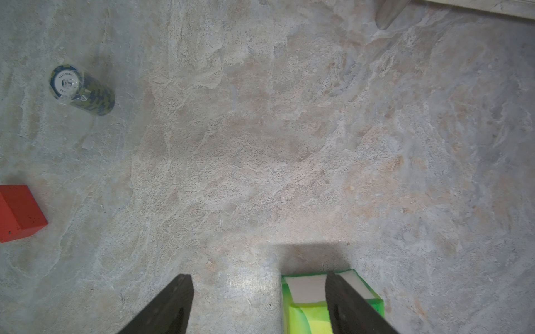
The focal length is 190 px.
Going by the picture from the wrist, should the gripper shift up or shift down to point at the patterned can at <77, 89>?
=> From the wrist cam's viewpoint, getting the tool on the patterned can at <77, 89> means going up.
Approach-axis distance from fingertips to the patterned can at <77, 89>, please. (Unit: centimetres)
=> The fingertips would draw level with the patterned can at <77, 89> after a forward move of 15.5 cm.
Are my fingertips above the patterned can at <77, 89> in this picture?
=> No.
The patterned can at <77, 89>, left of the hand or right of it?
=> The patterned can at <77, 89> lies to the gripper's left.
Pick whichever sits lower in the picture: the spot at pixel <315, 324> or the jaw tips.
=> The spot at pixel <315, 324> is lower in the picture.
